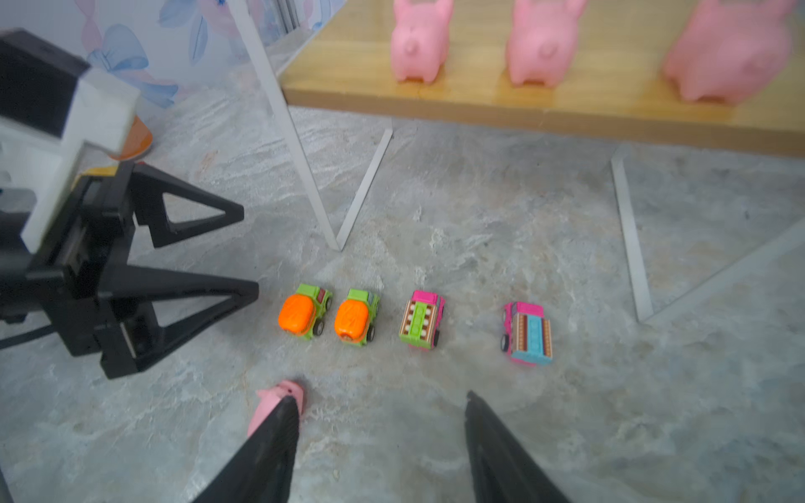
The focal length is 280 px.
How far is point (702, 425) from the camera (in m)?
0.196
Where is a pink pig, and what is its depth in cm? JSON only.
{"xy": [543, 40], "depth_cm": 12.6}
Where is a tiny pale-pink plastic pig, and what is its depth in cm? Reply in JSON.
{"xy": [420, 35], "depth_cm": 13.8}
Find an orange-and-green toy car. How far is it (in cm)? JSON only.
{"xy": [306, 306], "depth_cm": 23.4}
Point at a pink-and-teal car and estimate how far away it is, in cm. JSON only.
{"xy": [526, 338], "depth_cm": 20.6}
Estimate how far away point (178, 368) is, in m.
0.252
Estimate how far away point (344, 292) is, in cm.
27.7
